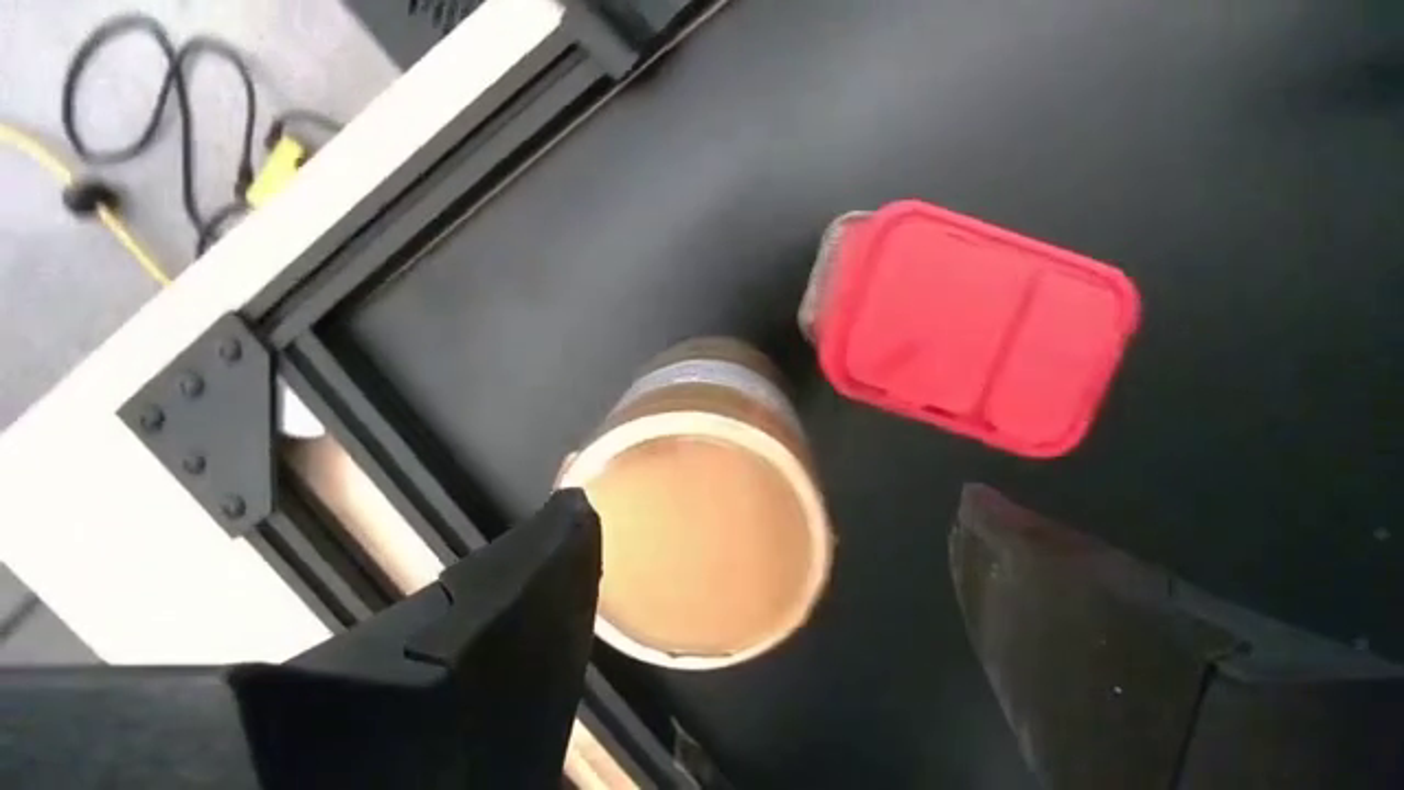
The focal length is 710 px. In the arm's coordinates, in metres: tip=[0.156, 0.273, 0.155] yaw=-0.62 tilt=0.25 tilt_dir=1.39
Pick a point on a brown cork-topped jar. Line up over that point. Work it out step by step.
Brown cork-topped jar: at (703, 527)
Going straight down, the gripper lands at: (778, 468)
Offset right in the image ≈ -0.017 m
Offset up in the image ≈ -0.014 m
Image right, in the arm's axes = (cos(yaw), sin(yaw)) = (cos(-0.62), sin(-0.62)) = (0.814, -0.581)
Image up, in the arm's axes = (-sin(yaw), cos(yaw)) = (0.581, 0.814)
Move = offset right * image right + offset up * image up = -0.017 * (0.814, -0.581) + (-0.014) * (0.581, 0.814) = (-0.022, -0.002) m
New position = tip + move = (0.156, 0.273) + (-0.022, -0.002) = (0.134, 0.271) m
Length of the move = sqrt((-0.022)^2 + (-0.002)^2) = 0.022 m
Lined up before moving (within 0.02 m)? 0.022 >= 0.02, so no
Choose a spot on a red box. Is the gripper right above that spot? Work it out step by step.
Red box: at (977, 330)
Going straight down, the gripper lands at: (778, 468)
Offset right in the image ≈ 0.047 m
Offset up in the image ≈ 0.029 m
Image right, in the arm's axes = (cos(yaw), sin(yaw)) = (cos(-0.62), sin(-0.62)) = (0.814, -0.581)
Image up, in the arm's axes = (-sin(yaw), cos(yaw)) = (0.581, 0.814)
Move = offset right * image right + offset up * image up = 0.047 * (0.814, -0.581) + 0.029 * (0.581, 0.814) = (0.055, -0.004) m
New position = tip + move = (0.156, 0.273) + (0.055, -0.004) = (0.211, 0.269) m
Length of the move = sqrt(0.055^2 + (-0.004)^2) = 0.055 m
Lined up (within 0.02 m)? 0.055 >= 0.02, so no
